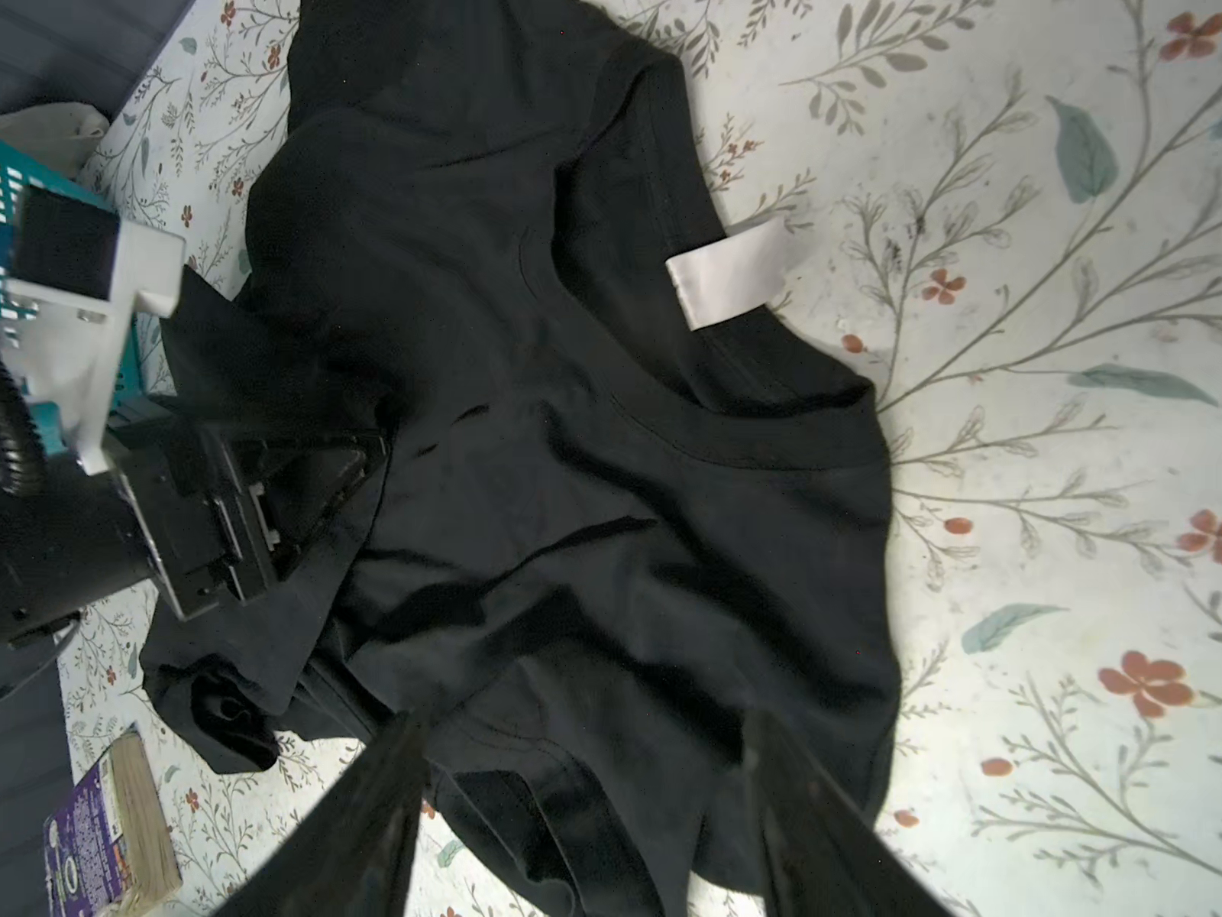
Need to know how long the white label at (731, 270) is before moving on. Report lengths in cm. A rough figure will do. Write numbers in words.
five centimetres

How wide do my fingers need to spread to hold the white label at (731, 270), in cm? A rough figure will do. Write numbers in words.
three centimetres

